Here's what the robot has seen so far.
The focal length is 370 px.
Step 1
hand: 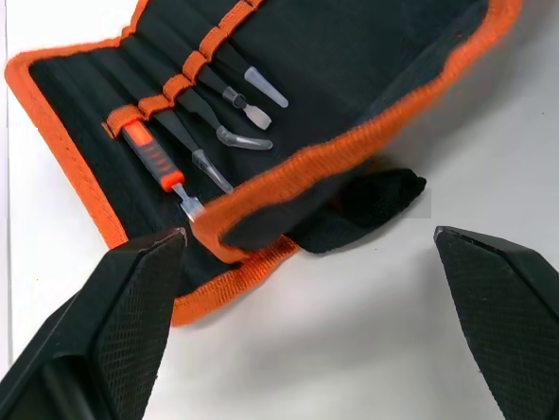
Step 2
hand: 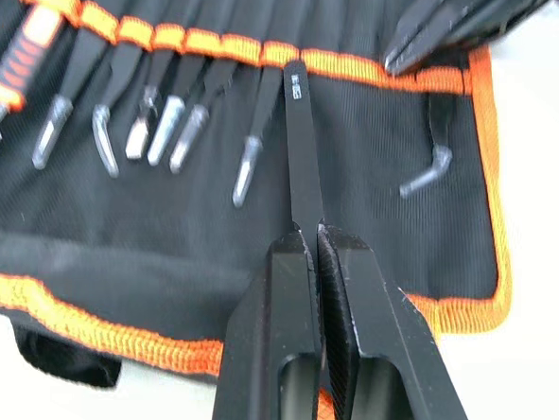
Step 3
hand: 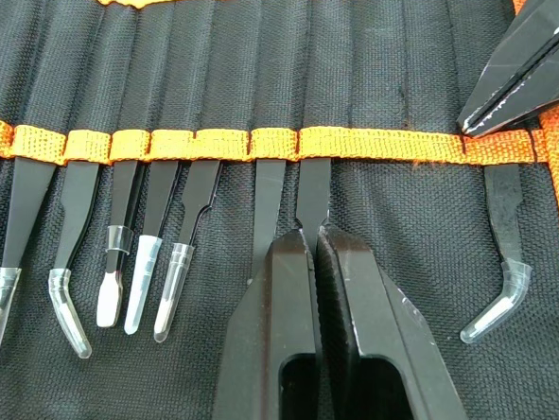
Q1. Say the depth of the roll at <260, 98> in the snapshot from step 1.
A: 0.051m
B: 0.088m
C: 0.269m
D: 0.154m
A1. D

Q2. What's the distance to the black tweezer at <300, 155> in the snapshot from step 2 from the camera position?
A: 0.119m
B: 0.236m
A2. A

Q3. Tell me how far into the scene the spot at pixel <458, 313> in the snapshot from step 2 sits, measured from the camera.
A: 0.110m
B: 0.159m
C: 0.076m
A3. A

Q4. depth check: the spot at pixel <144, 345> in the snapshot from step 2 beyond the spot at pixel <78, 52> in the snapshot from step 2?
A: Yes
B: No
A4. B

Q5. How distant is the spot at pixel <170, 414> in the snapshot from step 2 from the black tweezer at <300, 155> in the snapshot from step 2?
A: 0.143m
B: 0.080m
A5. B

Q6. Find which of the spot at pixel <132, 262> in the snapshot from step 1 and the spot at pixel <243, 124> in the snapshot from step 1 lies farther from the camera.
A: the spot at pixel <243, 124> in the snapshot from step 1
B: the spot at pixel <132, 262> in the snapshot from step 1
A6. A

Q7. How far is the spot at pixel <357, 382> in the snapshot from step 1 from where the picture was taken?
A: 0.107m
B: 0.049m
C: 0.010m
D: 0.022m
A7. A

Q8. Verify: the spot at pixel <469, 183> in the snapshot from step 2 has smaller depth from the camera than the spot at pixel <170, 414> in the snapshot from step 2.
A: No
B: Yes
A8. A

